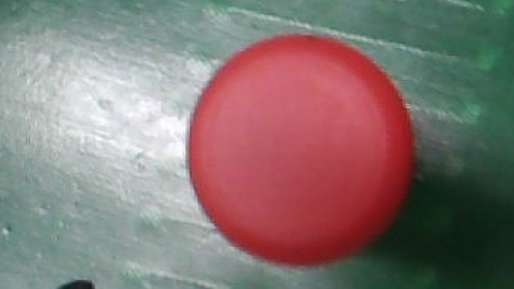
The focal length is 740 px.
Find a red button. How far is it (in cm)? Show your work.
Position in the image: (300, 136)
Edge pixels: (300, 35), (300, 264)
Span in pixels = 264 - 35 = 229 px
Physical span ~ 3.5 cm
Depth = focal length * physical span / span in pixels = 740 * 3.5 / 229 = 11.3 cm
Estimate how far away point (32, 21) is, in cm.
20.2
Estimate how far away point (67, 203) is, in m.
0.20
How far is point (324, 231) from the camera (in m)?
0.11
